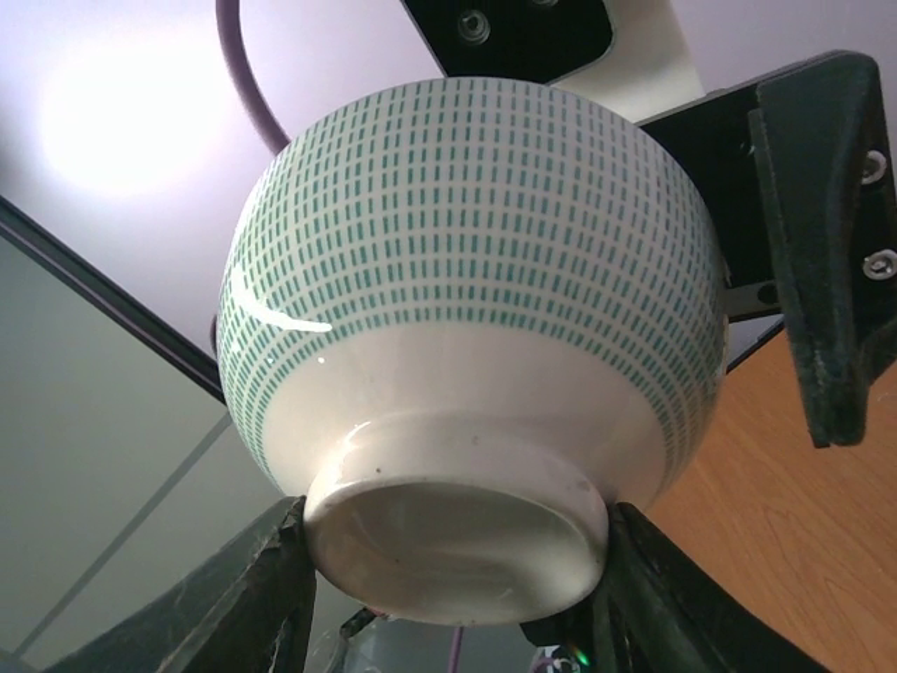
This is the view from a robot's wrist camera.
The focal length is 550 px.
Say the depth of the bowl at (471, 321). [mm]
roughly 80 millimetres

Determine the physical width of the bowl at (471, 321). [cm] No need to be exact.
roughly 9 centimetres

